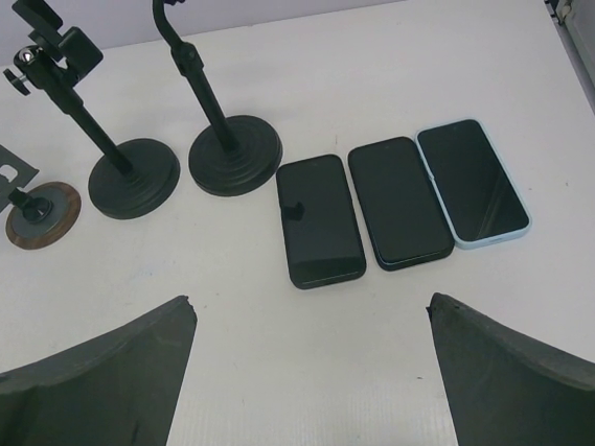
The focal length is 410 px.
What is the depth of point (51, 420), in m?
0.070
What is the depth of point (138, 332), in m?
0.105
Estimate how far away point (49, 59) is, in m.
0.350
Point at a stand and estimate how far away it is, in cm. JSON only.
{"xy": [236, 154], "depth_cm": 46.6}
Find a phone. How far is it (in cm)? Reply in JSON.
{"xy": [406, 224], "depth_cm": 39.9}
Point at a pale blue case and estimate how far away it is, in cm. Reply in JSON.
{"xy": [497, 239], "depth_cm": 38.2}
